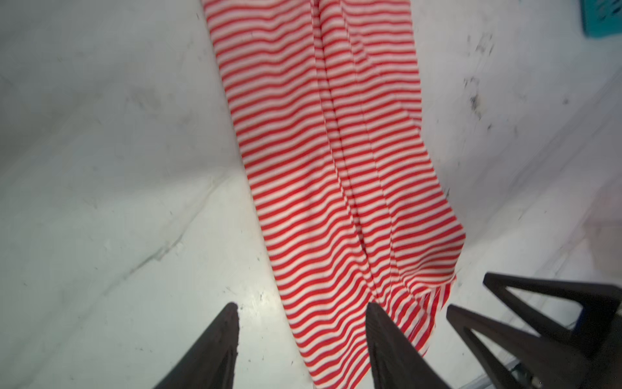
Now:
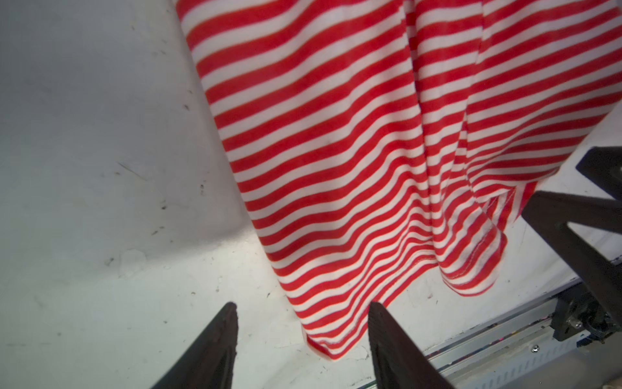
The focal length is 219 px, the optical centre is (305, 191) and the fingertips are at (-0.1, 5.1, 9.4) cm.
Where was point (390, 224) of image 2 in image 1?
[357, 307]
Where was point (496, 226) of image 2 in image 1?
[428, 313]
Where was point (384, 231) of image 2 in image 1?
[354, 312]
